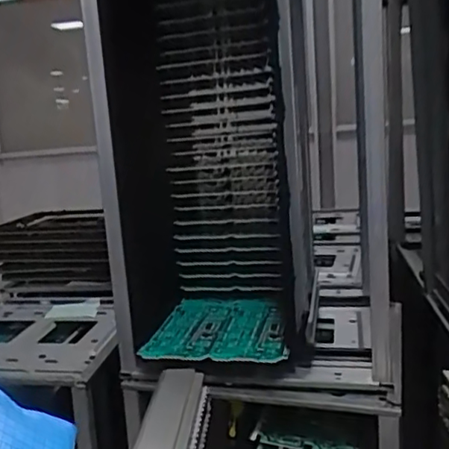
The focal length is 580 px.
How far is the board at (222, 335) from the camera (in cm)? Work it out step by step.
Endpoints: (137, 351), (288, 356)
Real size ≈ 19.5 cm
Size in the image = √((288 − 137)² + (356 − 351)²) = 151 px
Distance = focal length × real size / size in the image = 580 × 19.5 / 151 = 74.9 cm
